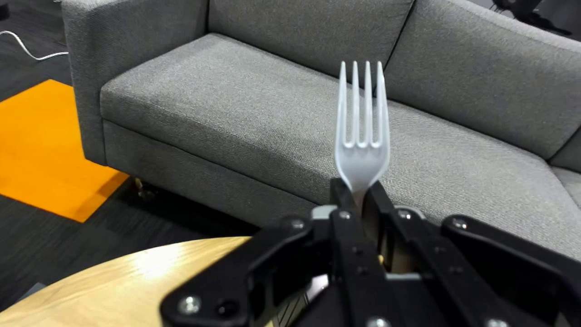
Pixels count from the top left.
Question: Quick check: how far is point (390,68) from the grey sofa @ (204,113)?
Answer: 714 millimeters.

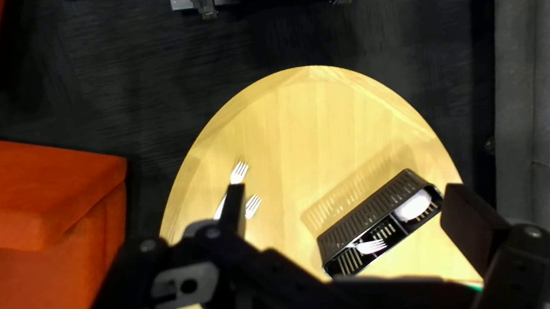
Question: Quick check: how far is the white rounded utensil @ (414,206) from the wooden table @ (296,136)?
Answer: 266 millimeters.

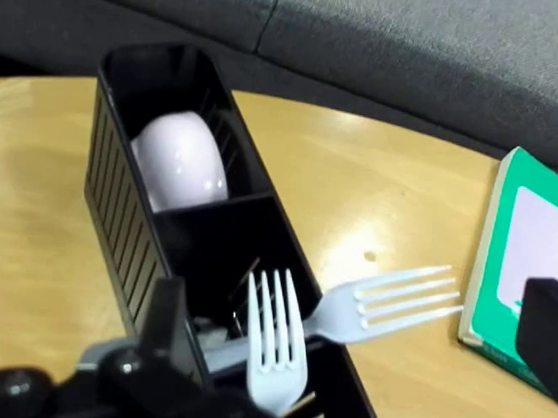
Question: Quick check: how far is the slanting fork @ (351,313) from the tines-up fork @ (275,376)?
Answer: 40 millimeters.

